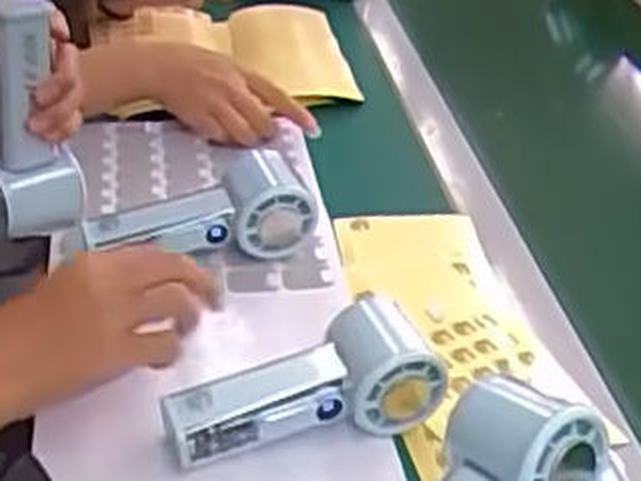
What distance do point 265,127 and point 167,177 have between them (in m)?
0.095

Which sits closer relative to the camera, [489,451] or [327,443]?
[489,451]

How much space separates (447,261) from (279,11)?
0.507 m

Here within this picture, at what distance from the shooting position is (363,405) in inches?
24.79

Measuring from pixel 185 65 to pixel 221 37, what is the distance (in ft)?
0.845

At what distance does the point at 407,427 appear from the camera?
648mm

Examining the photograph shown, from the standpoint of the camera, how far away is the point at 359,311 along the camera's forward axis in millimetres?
642

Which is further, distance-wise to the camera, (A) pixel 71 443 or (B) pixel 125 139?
(B) pixel 125 139

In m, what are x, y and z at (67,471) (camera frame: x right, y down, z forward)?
(-0.138, 0.126, 0.625)

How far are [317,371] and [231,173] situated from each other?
0.232 metres

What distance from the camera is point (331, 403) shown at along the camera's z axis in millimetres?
624

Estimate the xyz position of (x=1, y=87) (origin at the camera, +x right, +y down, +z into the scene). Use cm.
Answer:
(-19.5, -9.4, 69.3)

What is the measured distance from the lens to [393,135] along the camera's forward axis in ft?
3.337

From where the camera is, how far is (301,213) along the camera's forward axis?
78.1 centimetres

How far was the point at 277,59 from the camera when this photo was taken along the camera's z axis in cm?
113.8

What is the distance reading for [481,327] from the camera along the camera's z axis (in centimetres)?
72.0

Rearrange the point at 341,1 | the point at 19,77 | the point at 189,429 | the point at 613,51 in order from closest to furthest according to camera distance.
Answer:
the point at 189,429, the point at 19,77, the point at 341,1, the point at 613,51

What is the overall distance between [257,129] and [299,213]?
0.209 meters

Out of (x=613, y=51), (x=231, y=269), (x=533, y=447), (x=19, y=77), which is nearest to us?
(x=533, y=447)

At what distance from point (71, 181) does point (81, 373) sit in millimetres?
190

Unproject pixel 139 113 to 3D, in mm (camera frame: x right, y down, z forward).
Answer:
(-158, -111, 986)

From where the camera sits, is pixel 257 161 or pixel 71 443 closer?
pixel 71 443

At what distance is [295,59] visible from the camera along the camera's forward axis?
114.1cm
